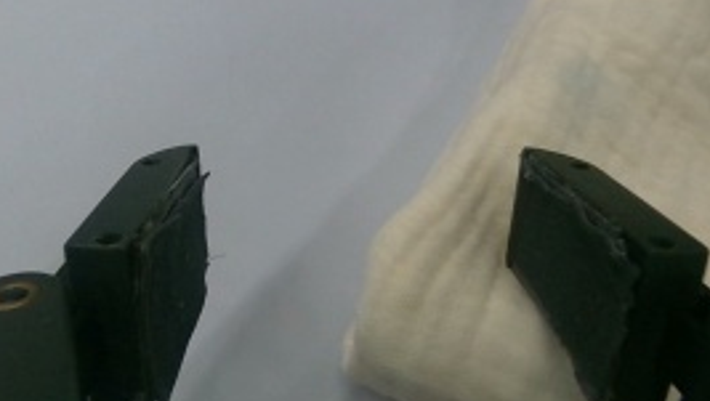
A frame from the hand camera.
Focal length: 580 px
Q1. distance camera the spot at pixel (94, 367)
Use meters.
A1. 0.074 m

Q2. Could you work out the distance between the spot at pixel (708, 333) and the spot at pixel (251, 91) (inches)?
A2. 4.7 in

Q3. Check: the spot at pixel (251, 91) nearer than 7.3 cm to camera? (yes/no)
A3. no

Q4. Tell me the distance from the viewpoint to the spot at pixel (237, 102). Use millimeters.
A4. 153 mm

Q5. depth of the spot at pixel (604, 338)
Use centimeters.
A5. 7.8 cm

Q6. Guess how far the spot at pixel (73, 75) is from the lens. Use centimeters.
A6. 15.9 cm

